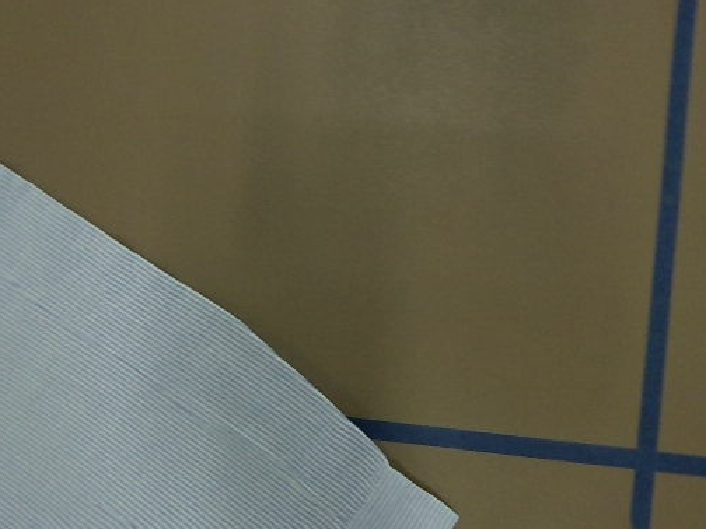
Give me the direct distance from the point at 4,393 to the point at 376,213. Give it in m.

Just about 0.217 m.

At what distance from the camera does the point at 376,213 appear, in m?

0.336 m from the camera.

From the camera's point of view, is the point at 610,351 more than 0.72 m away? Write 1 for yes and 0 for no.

0

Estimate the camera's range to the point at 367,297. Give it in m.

Roughly 0.333 m from the viewpoint.

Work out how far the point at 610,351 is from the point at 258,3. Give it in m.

It comes to 0.258 m.

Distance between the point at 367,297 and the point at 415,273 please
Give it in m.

~0.027 m

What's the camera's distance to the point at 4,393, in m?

Close to 0.339 m.

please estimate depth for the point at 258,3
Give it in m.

Depth: 0.350 m.

